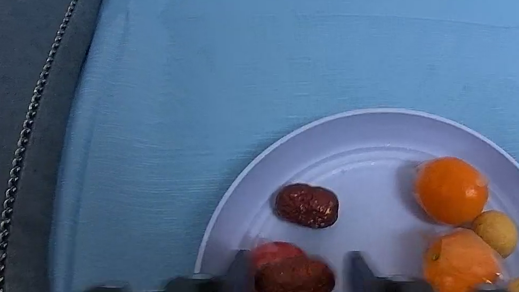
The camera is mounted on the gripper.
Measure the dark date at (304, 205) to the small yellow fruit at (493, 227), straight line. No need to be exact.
about 4 inches
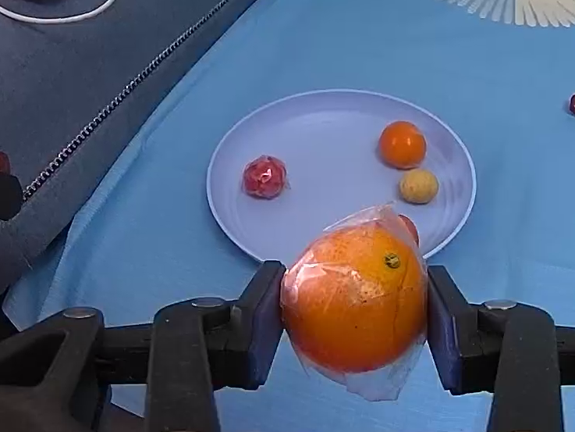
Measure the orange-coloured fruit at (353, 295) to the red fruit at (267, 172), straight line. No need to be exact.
about 13 inches
